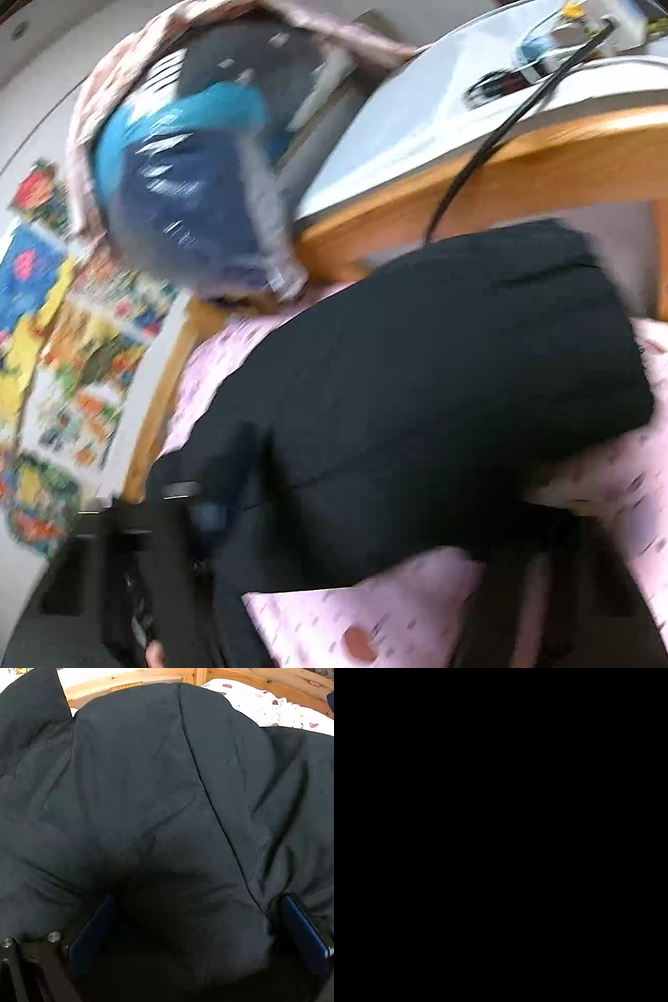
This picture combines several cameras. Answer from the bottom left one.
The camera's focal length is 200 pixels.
Between the pink patterned bed sheet @ <265, 702> and the large black padded jacket @ <185, 795>, what's closest to the camera?

the large black padded jacket

Depth check: is the spot at <294, 922> in front of the spot at <333, 726> from the camera's point of view?

yes

I'd like to know the distance between the large black padded jacket @ <185, 795> and the pink patterned bed sheet @ <265, 702>.

213 millimeters

